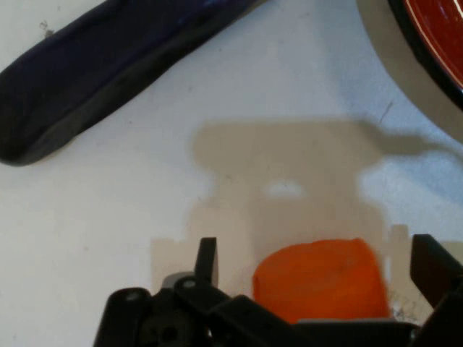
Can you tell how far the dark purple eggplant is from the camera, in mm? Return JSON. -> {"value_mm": 207}
